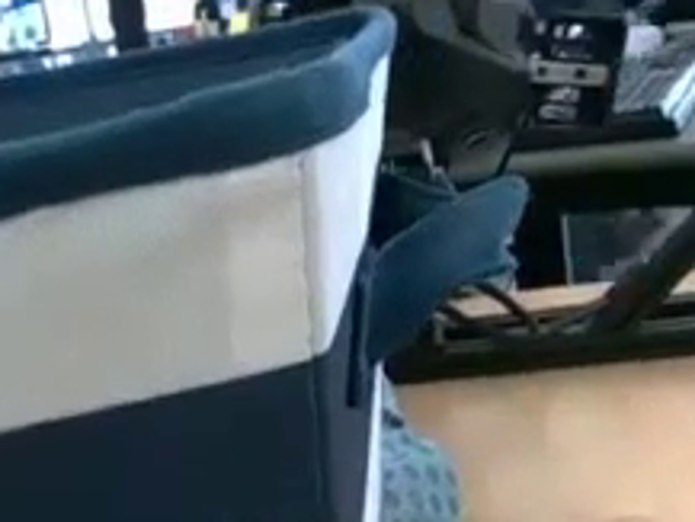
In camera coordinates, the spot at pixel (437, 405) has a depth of 68.6 cm.
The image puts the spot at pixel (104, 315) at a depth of 14.2 cm.
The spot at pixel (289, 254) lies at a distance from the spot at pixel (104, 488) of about 4.4 cm.
